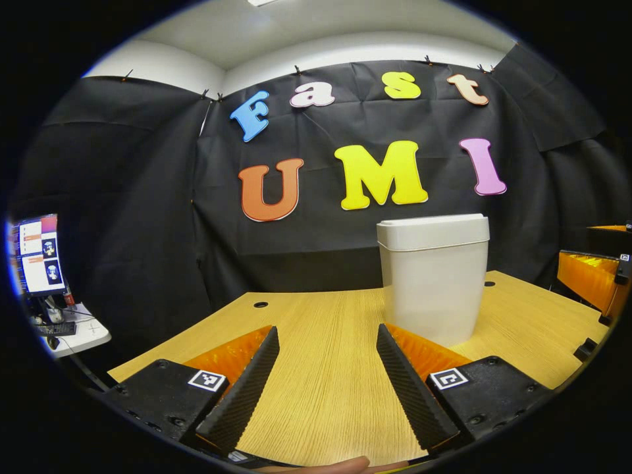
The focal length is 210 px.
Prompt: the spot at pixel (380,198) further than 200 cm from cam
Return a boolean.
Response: false

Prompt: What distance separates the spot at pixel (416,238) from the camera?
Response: I'd say 27.8 cm.

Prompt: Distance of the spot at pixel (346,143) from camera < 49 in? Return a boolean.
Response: true

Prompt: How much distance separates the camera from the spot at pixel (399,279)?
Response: 29.5 cm.

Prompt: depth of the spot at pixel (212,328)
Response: Roughly 48.4 cm from the viewpoint.

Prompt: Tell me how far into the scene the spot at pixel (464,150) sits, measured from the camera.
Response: 70.1 cm, roughly.

